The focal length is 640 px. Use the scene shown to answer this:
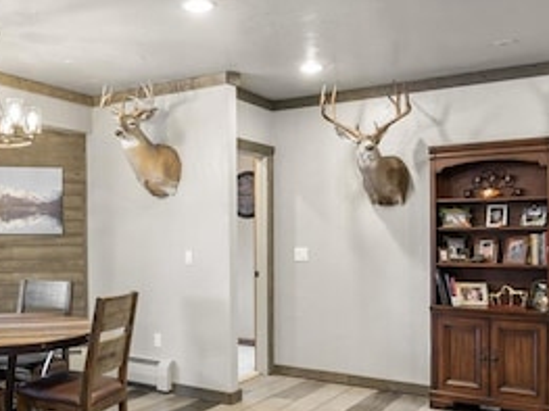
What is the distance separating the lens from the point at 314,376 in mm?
5883

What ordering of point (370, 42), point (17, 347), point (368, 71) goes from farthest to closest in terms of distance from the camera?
point (368, 71), point (370, 42), point (17, 347)

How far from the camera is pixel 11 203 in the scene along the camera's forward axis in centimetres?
537

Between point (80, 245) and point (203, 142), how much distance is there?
1626 mm

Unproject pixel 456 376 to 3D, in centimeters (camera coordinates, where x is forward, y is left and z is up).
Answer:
(507, -134, -131)

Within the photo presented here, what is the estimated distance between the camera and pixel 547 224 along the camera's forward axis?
16.1 feet

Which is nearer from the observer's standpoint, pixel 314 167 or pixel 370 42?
pixel 370 42

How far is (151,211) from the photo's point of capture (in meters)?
5.55

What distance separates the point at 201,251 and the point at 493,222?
230cm

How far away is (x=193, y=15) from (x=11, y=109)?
3.98ft

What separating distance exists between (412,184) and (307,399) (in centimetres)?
198

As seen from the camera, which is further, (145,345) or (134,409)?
(145,345)

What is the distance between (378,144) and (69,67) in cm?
260

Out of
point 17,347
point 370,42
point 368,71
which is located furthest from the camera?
point 368,71

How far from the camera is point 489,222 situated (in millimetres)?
5320

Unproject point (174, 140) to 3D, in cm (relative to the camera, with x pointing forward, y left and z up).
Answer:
(543, 88, 55)

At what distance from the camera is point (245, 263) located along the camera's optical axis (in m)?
8.09

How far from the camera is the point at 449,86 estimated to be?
217 inches

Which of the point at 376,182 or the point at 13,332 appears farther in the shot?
the point at 376,182

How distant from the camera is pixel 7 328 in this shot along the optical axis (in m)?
3.50

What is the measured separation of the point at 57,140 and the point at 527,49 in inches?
152

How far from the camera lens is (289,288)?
6.07 metres

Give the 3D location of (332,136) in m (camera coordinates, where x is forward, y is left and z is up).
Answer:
(5.94, -0.48, 0.61)
